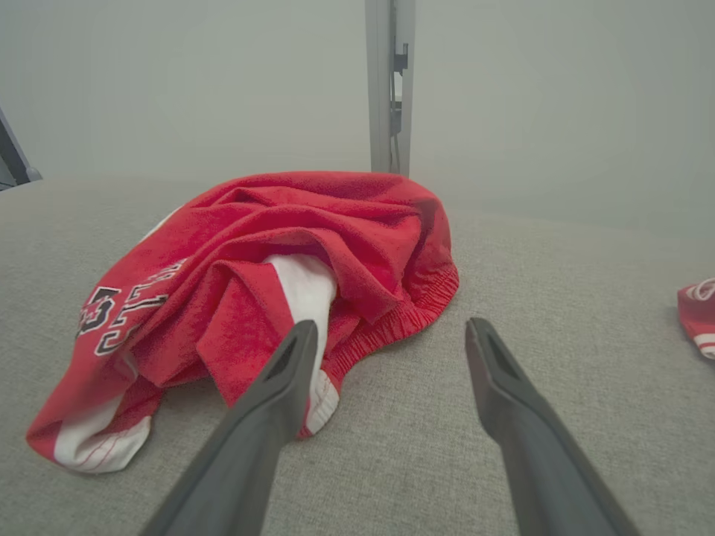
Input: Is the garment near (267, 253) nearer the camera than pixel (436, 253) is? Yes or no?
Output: Yes.
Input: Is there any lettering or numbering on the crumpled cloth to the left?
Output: Yes, there is lettering and numbering printed on it.
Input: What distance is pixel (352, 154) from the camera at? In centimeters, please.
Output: Roughly 70.6 centimeters.
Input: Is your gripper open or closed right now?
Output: Open
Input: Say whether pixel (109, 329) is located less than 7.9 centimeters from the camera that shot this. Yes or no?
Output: No.
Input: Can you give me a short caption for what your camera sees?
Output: Crumpled red garment on a grey surface
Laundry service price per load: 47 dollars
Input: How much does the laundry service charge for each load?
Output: 47 dollars
